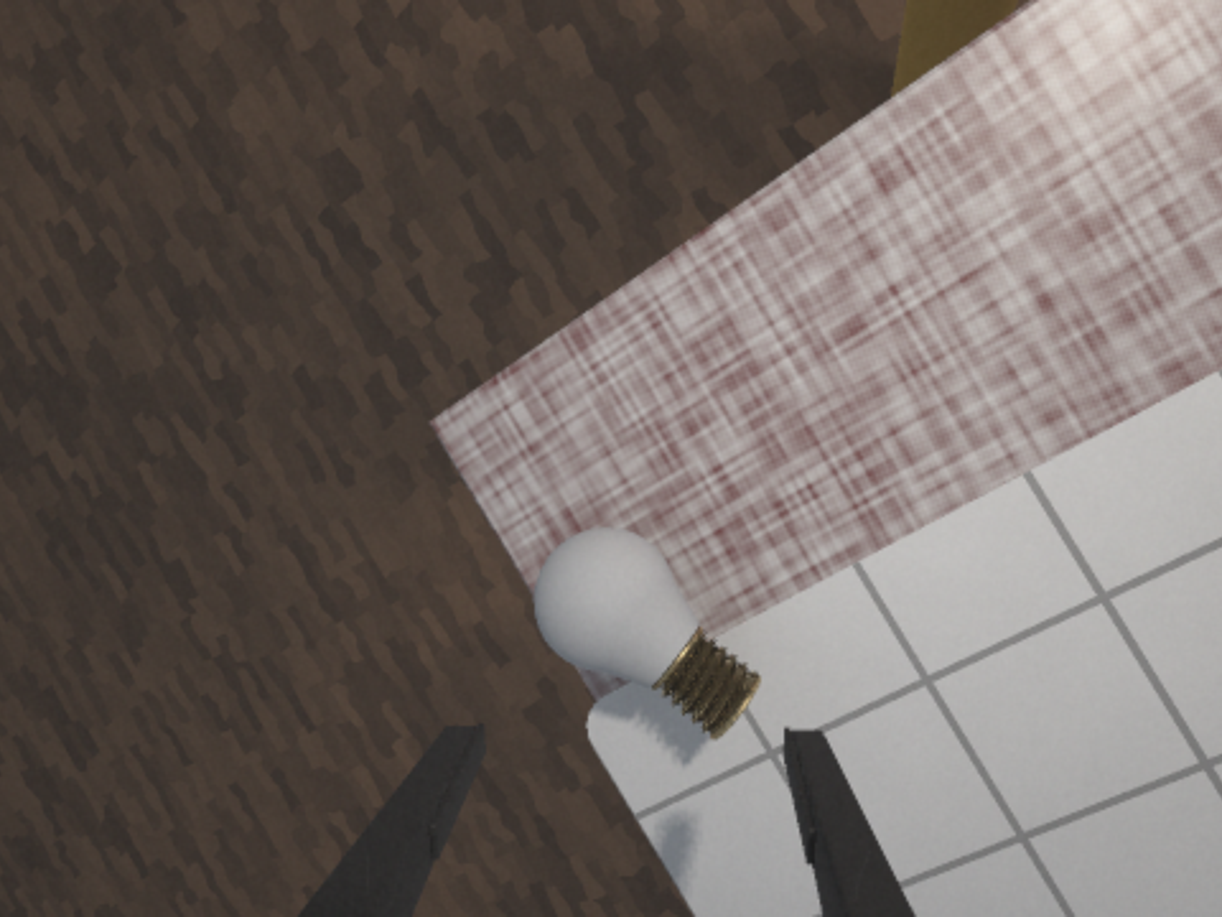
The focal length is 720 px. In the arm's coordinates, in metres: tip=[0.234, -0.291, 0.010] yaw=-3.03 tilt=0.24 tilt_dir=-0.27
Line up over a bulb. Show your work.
Bulb: pixel (637, 625)
Where the gripper would land: (693, 637)
Error right in the image: about -0.015 m
Error up in the image: about 0.007 m
Image right, in the arm's axes = (cos(yaw), sin(yaw)) = (cos(-3.03), sin(-3.03)) = (-0.994, -0.111)
Image up, in the arm's axes = (-sin(yaw), cos(yaw)) = (0.111, -0.994)
Move = error right * image right + error up * image up = -0.015 * (-0.994, -0.111) + 0.007 * (0.111, -0.994) = (0.016, -0.005) m
Target = tip + move = (0.234, -0.291) + (0.016, -0.005) = (0.250, -0.296) m
Distance to move = sqrt(0.016^2 + (-0.005)^2) = 0.017 m
Already lined up (within 0.02 m)? 0.017 < 0.02, so yes
